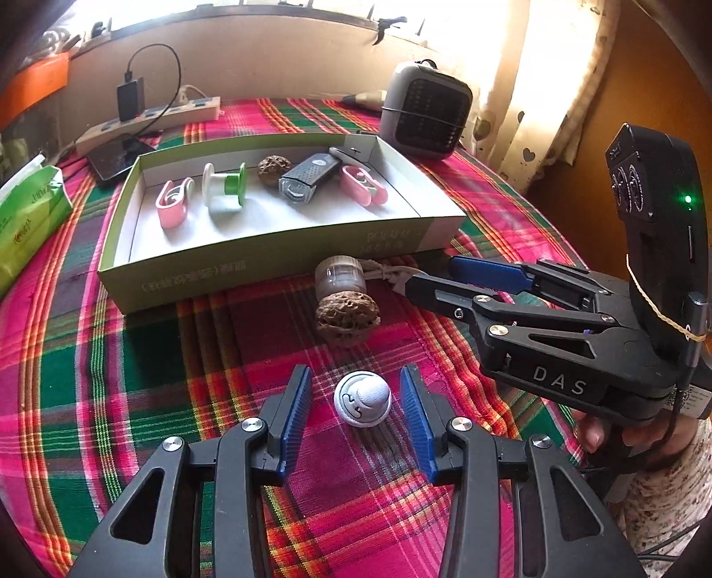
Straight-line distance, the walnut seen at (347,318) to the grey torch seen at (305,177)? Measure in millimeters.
126 millimeters
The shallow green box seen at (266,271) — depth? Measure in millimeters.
147 millimeters
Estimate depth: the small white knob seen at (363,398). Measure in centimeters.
11.3 centimeters
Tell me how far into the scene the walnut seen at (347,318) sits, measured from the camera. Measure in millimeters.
126 millimeters
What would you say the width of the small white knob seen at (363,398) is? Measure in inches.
1.1 inches
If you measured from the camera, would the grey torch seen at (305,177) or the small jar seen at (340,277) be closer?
the small jar
